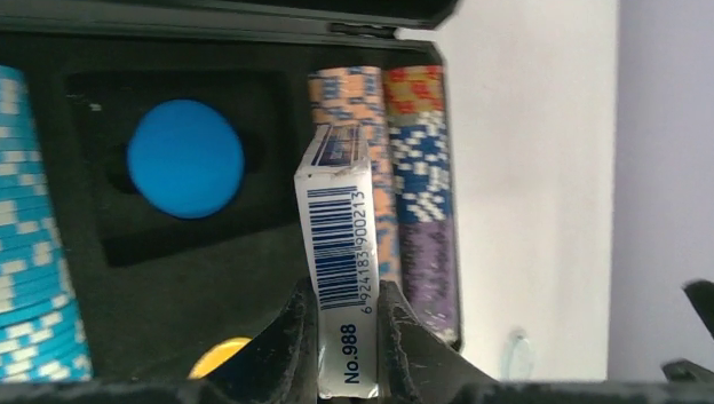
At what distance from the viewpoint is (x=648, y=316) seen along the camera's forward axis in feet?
2.355

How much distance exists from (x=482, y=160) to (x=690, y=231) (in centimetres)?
42.8

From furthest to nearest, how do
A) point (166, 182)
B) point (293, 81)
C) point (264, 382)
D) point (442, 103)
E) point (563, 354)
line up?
point (563, 354), point (442, 103), point (293, 81), point (166, 182), point (264, 382)

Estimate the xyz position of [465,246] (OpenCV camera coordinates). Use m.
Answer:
(0.093, 0.039, 0.421)

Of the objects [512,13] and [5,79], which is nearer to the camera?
[5,79]

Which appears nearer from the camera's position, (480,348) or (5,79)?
(5,79)

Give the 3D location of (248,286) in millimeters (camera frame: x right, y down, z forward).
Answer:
(-46, 36, 209)

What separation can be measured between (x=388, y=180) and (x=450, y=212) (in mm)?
57

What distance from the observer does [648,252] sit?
0.710 m

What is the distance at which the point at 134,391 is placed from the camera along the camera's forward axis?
0.107 feet

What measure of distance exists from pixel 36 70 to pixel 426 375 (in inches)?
5.97

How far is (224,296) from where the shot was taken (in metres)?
0.200

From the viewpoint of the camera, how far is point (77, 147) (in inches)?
6.36

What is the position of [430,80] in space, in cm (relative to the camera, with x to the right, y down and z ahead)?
(4.0, -6.5, 26.8)

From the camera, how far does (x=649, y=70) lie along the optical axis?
689 mm

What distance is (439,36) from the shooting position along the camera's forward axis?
385 mm

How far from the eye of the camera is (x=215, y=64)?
198mm

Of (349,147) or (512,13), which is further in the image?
(512,13)

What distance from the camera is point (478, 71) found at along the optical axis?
42.7 centimetres

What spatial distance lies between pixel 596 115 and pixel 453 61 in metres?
0.319

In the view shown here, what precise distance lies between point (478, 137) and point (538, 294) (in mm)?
208

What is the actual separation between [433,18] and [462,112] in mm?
139

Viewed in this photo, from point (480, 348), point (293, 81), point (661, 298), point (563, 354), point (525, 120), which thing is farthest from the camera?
point (661, 298)
